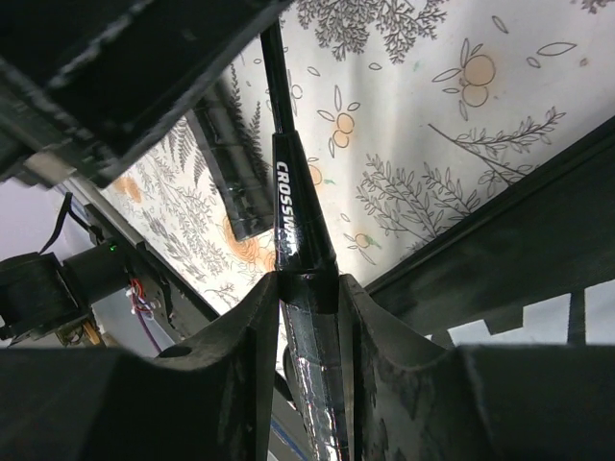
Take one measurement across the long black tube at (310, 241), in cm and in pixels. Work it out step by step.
Real size ~ 1.9 cm
Edges: (276, 245), (330, 239)
Apparent size = sqrt((330 - 276)**2 + (245 - 239)**2) = 54 px
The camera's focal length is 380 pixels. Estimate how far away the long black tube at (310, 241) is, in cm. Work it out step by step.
Distance from the camera = focal length * real size / apparent size = 380 * 1.9 / 54 = 13.4 cm
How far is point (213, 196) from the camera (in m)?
0.275
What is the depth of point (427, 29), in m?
0.129
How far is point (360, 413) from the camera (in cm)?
7.5
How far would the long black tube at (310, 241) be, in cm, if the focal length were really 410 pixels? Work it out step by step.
Distance from the camera = focal length * real size / apparent size = 410 * 1.9 / 54 = 14.4 cm
